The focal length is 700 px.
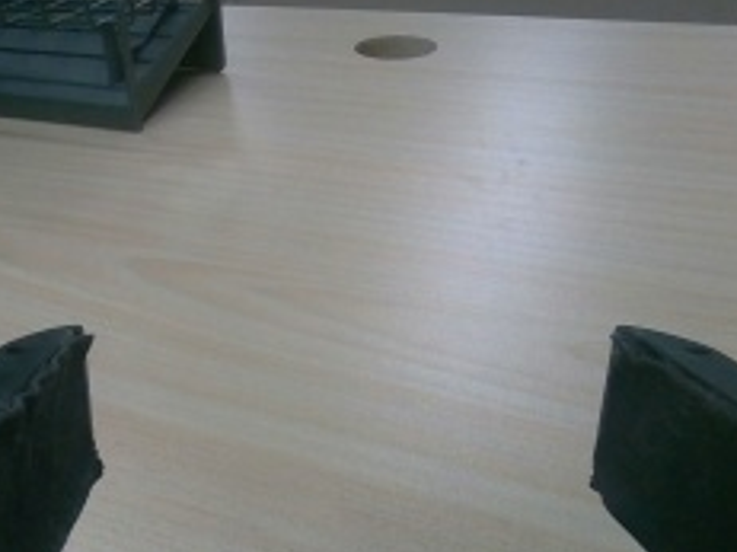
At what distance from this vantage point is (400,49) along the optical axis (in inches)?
17.20

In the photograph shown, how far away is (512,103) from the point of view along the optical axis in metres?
0.362

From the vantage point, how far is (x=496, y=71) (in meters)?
0.401

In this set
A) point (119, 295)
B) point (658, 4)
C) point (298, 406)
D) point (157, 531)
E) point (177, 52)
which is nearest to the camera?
point (157, 531)

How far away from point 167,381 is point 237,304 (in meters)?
0.039

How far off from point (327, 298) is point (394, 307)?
21 mm

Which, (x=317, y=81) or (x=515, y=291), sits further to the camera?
(x=317, y=81)

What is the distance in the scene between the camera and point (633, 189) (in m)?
0.283

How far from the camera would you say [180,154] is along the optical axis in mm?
308

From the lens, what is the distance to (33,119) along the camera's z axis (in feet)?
1.148

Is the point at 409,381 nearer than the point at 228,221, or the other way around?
the point at 409,381

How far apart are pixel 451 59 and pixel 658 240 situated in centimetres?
20.9

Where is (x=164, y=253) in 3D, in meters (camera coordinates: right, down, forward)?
(-0.073, -0.008, 0.241)

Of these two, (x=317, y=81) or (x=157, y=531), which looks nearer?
(x=157, y=531)

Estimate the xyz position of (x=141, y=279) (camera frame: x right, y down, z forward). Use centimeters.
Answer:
(-7.7, 0.1, 22.7)

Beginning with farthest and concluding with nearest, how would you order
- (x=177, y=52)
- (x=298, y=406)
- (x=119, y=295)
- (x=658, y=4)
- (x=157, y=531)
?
1. (x=658, y=4)
2. (x=177, y=52)
3. (x=119, y=295)
4. (x=298, y=406)
5. (x=157, y=531)

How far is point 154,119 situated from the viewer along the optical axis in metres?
0.350

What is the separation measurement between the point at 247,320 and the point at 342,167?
10.8 cm

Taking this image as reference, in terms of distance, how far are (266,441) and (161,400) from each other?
0.033 meters

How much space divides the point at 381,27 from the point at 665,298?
0.315 metres

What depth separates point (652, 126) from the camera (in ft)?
1.100

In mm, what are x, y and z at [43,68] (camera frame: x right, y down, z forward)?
(-172, -110, 352)

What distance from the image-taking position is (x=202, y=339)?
0.662 ft
